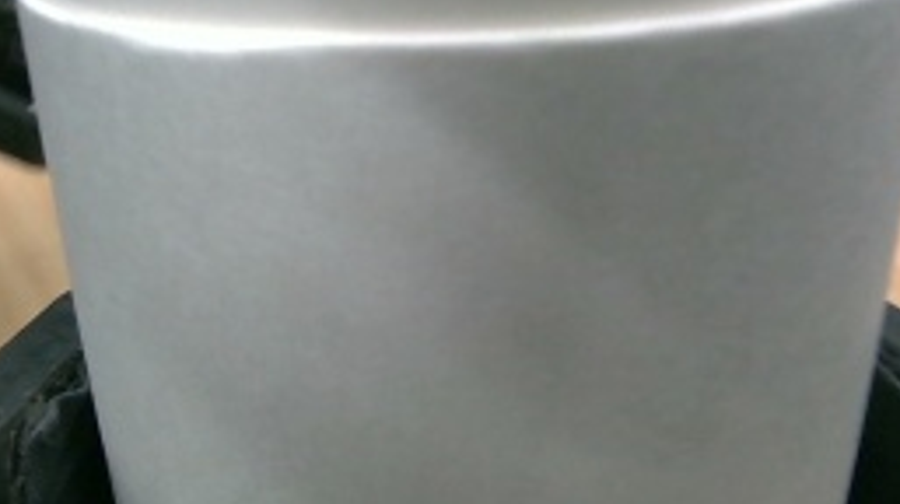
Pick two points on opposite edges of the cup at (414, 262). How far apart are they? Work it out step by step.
True size: about 6.1 cm
Edge pixels: (71, 262), (891, 262)
Size in pixels = 891 - 71 = 820 px
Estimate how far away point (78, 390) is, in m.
0.072
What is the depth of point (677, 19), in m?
0.041
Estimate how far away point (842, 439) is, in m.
0.062
